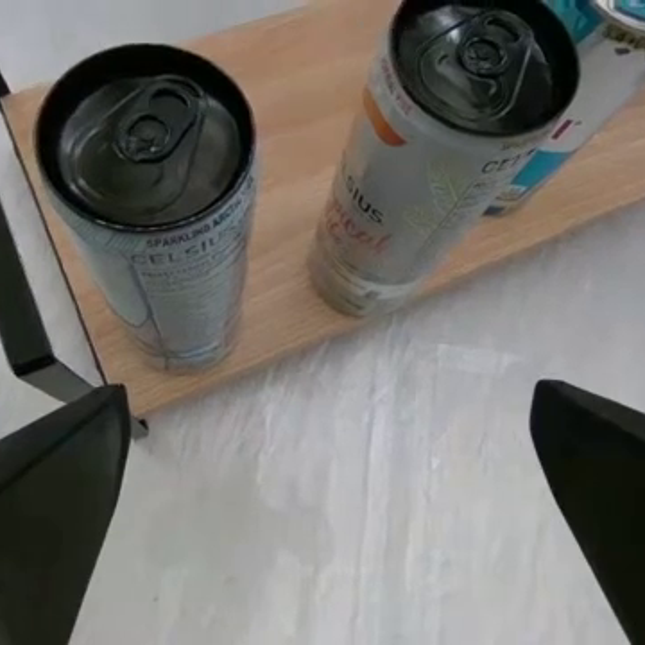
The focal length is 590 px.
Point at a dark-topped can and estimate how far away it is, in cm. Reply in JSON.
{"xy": [470, 88], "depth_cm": 15.9}
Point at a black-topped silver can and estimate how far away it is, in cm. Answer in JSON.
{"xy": [144, 131], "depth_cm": 14.7}
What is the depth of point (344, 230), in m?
0.236
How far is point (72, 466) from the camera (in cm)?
8.1
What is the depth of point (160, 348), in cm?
23.6
